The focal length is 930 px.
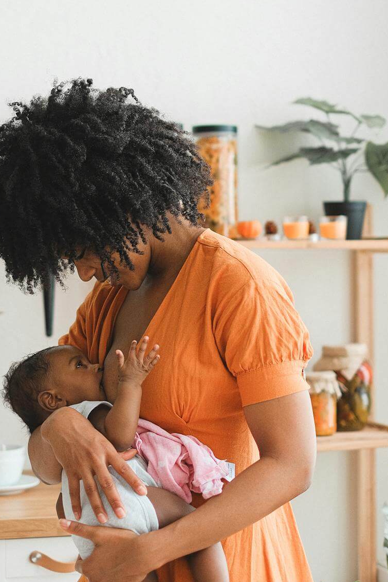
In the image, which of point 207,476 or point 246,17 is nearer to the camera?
point 207,476

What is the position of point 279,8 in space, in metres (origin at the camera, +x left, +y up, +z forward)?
(-0.25, 0.82, 2.65)

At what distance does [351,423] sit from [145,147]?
1501 millimetres

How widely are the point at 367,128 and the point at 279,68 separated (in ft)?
1.06

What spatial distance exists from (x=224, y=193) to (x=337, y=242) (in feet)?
1.08

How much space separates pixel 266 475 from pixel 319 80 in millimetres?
1785

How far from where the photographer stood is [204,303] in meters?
1.22

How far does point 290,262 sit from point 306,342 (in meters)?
1.50

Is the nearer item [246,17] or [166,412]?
[166,412]

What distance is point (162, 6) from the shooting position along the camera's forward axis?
2559 mm

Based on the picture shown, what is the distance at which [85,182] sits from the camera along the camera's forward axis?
1.20 m

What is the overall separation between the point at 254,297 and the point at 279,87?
63.5 inches

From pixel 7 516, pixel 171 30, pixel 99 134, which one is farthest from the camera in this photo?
pixel 171 30

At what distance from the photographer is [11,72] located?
8.08 ft

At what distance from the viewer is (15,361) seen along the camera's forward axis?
2.47 meters

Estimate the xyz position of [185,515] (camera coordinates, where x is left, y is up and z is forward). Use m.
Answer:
(0.01, -0.29, 1.20)

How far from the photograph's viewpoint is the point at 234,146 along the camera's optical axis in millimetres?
2421

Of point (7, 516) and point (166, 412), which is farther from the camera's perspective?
point (7, 516)

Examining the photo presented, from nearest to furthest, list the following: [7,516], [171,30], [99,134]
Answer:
1. [99,134]
2. [7,516]
3. [171,30]

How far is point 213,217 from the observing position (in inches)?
94.4

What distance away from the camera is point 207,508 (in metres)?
1.17

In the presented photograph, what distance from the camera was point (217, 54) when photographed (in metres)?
2.61

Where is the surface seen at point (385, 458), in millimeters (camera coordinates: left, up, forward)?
(-573, -500, 2801)
